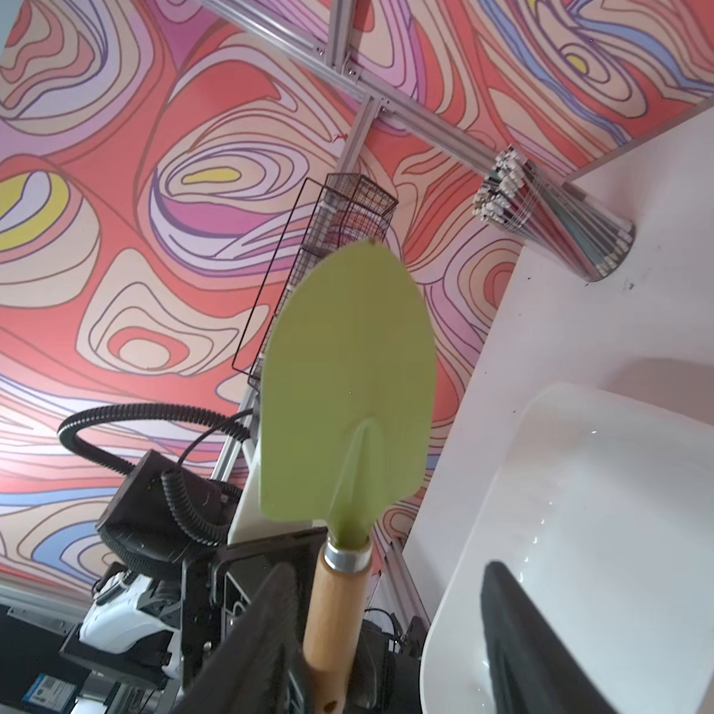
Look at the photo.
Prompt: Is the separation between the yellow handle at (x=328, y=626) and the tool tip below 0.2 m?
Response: Yes.

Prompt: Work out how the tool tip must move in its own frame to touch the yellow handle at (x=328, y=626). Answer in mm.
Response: 22 to the left, 63 down, 29 forward

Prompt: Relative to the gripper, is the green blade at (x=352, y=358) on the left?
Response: Yes.

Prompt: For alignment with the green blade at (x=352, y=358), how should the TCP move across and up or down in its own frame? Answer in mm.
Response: 13 to the left, 24 up

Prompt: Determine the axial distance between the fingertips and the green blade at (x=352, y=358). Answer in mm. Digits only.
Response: 64

